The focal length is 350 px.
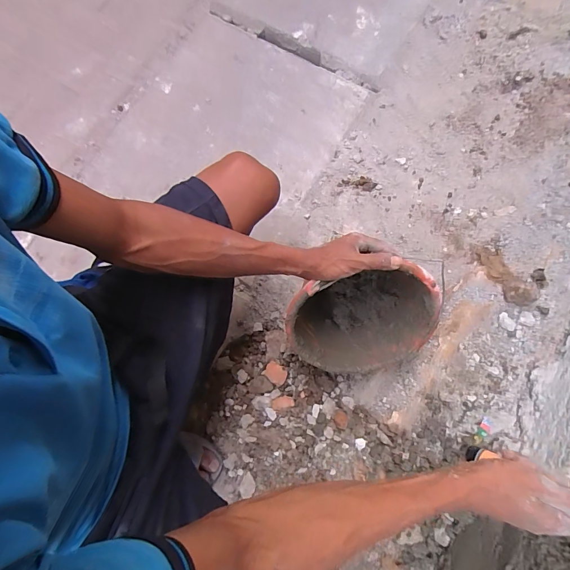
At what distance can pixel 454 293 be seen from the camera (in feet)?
2.262

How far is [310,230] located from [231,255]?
38.7cm

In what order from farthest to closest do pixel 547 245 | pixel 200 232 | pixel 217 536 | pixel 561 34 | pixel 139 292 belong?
pixel 561 34 → pixel 547 245 → pixel 139 292 → pixel 200 232 → pixel 217 536

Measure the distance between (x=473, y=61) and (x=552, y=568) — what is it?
103.9cm

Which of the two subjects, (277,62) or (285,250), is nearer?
(285,250)

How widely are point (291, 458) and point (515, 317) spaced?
508 mm

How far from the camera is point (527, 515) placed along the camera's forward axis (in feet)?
1.151

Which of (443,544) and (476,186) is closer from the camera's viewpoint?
(443,544)

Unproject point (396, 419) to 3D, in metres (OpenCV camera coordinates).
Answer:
(0.213, 0.256, 0.672)

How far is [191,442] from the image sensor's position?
713 mm

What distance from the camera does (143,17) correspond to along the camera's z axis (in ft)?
3.460

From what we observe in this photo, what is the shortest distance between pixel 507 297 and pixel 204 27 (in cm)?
105.7

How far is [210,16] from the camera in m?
1.014

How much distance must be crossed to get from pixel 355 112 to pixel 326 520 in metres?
0.865

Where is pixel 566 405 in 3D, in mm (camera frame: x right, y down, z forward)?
(442, 189, 555)

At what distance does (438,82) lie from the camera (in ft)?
2.904

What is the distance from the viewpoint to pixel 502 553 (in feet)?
1.652

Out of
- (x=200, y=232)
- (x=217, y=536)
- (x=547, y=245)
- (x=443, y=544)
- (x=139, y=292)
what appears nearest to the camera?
(x=217, y=536)

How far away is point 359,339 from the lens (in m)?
0.684

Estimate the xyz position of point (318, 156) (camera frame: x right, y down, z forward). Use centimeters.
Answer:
(8.1, -31.0, 85.2)

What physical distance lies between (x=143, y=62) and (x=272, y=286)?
0.751m

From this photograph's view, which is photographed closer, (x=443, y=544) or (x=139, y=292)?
(x=139, y=292)

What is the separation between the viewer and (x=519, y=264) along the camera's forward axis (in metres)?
0.693
